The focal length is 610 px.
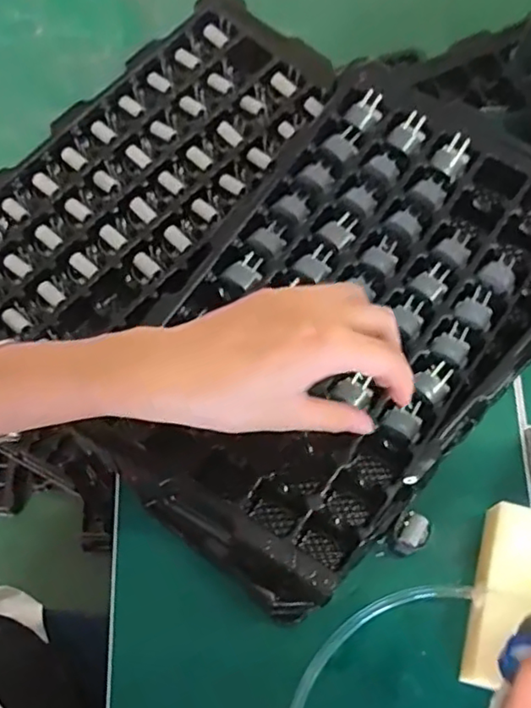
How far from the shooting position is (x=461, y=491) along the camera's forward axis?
0.427 meters

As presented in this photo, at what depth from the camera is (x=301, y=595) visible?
0.352m

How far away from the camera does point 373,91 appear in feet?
1.713

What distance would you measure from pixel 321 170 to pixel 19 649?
1.410 feet

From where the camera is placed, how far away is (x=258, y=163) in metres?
0.544

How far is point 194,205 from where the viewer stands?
0.512m

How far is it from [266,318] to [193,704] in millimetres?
277

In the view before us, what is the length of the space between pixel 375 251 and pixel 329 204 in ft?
0.159

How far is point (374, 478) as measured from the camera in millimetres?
381

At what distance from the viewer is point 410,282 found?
0.451 metres

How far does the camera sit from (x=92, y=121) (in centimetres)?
54.7

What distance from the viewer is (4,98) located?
171.6 centimetres

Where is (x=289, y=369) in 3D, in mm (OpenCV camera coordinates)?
(11, 13, 305)

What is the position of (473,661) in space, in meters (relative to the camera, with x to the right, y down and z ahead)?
(0.136, 0.203, 0.365)

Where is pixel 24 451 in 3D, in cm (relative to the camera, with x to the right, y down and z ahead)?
(-43.8, 18.7, 106.6)
